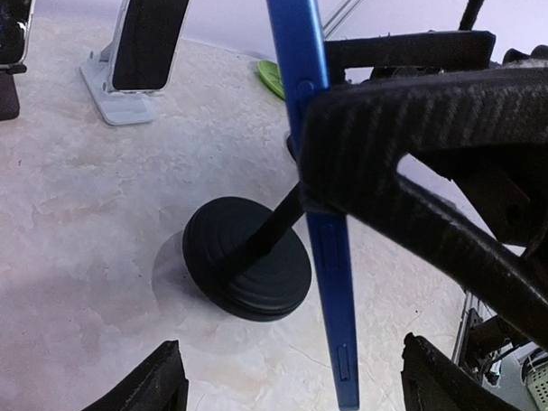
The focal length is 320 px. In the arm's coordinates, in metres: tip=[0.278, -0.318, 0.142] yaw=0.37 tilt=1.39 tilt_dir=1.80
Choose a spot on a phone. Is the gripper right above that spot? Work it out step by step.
Phone: pixel (153, 9)
Where the gripper would land: (293, 357)
Error right in the image ≈ -0.152 m
Error up in the image ≈ 0.265 m
Image right, in the arm's axes = (cos(yaw), sin(yaw)) = (cos(0.37), sin(0.37)) = (0.932, 0.362)
Image up, in the arm's axes = (-sin(yaw), cos(yaw)) = (-0.362, 0.932)
Move = error right × image right + error up × image up = -0.152 × (0.932, 0.362) + 0.265 × (-0.362, 0.932) = (-0.238, 0.192) m
New position = tip + move = (0.278, -0.318) + (-0.238, 0.192) = (0.040, -0.126) m
Distance to move = √((-0.238)² + 0.192²) = 0.306 m
Lined up (within 0.02 m)? 0.306 ≥ 0.02, so no
